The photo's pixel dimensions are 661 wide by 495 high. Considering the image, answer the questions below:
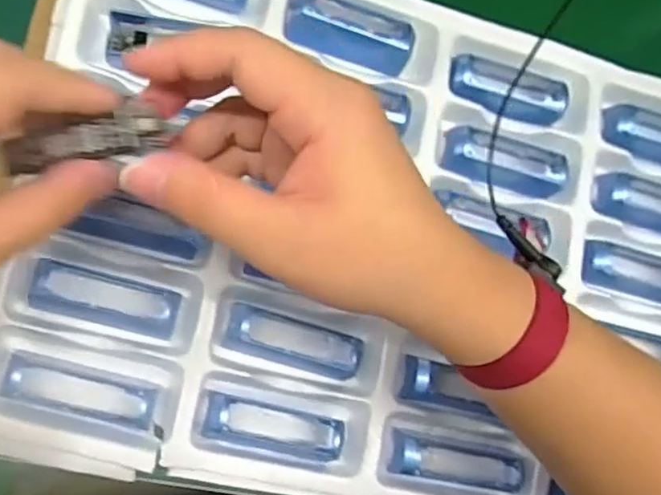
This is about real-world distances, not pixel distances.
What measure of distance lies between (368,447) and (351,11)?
0.880ft

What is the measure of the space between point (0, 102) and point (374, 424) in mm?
262

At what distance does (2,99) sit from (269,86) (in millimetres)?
88

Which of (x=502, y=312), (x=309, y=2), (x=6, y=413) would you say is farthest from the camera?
(x=309, y=2)

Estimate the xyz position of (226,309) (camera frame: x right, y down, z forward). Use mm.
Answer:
(-61, 36, 357)

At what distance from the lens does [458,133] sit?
41.3cm

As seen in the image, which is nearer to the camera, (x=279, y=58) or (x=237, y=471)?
(x=279, y=58)

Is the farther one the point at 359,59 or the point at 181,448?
the point at 359,59

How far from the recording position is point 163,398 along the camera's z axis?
0.341 m

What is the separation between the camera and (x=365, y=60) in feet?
1.368

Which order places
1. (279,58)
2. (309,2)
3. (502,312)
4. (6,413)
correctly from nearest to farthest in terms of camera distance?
(279,58)
(502,312)
(6,413)
(309,2)

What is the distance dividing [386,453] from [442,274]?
0.171 metres

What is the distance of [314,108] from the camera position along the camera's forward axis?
0.221m

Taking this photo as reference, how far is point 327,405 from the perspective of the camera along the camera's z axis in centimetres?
37.4

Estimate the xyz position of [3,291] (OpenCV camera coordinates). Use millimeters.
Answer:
(-170, 23, 306)

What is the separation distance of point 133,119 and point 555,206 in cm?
29.0

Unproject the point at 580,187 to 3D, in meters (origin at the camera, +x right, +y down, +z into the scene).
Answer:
(0.161, -0.038, 0.434)

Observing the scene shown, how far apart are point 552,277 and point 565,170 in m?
0.167

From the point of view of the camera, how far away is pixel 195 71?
22.4 cm

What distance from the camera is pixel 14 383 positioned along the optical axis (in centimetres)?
29.7

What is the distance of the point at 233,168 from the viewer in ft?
0.923

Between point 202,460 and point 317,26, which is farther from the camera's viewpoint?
point 317,26

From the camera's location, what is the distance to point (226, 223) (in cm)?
22.2
